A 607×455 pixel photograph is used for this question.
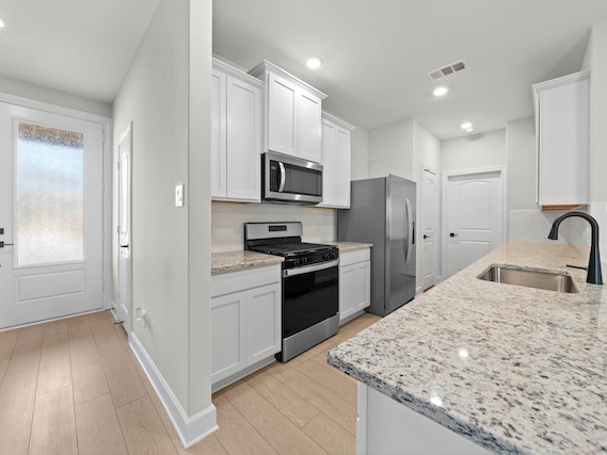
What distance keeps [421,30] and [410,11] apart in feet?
0.82

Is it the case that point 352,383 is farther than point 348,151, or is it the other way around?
point 348,151

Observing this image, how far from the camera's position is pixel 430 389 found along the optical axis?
417 millimetres

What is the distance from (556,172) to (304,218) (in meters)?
2.32

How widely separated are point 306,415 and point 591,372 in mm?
1510

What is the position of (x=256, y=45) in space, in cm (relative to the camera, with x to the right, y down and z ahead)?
(-38, -151, 221)

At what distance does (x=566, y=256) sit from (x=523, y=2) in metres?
1.84

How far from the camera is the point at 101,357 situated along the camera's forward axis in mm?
2232

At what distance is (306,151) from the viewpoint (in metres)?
2.65

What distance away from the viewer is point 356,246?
2930mm

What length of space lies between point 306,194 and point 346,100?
1427 mm

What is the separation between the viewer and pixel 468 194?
441 centimetres

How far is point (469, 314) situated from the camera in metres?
0.74

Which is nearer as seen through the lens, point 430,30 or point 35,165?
point 430,30

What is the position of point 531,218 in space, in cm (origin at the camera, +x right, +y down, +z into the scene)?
(306, -11, 346)

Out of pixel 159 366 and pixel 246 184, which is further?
pixel 246 184

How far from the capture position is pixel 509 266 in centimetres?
160

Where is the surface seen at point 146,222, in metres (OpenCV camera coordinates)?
(-1.17, -0.04, 2.02)

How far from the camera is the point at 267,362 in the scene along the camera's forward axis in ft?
6.85

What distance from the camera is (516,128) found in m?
3.65

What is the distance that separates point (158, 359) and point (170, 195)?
1.11m

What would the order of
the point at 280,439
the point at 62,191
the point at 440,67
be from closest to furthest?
the point at 280,439 → the point at 440,67 → the point at 62,191

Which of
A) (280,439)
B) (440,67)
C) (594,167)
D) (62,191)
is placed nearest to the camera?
(280,439)
